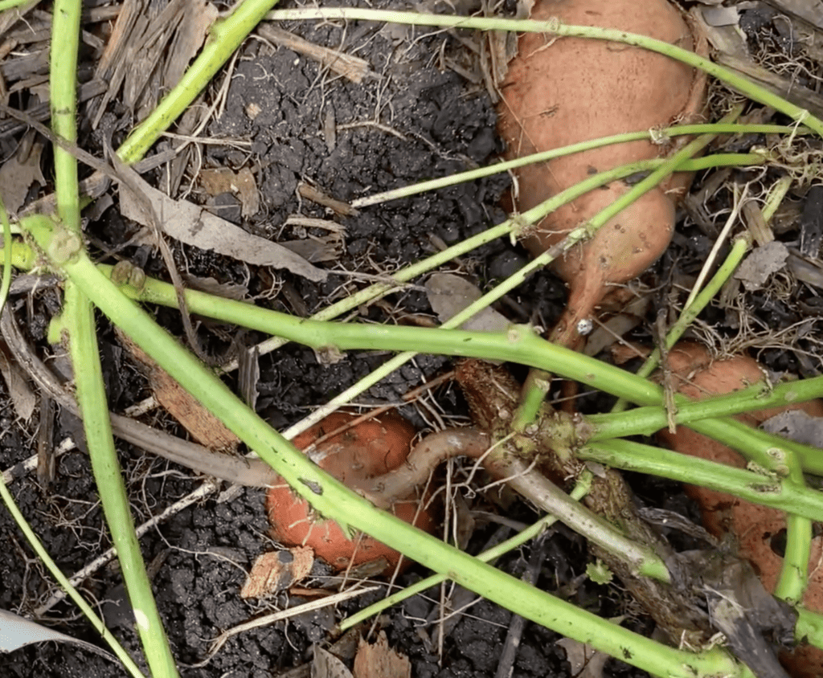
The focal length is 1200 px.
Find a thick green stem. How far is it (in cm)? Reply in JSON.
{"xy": [112, 479], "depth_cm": 44.1}
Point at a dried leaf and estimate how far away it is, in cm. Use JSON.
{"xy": [214, 232], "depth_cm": 47.1}
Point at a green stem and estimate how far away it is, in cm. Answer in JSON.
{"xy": [569, 151], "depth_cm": 47.2}
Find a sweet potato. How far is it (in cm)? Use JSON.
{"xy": [351, 471], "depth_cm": 47.4}
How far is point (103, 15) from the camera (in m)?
0.475
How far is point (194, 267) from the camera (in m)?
0.477
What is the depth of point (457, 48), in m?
0.483
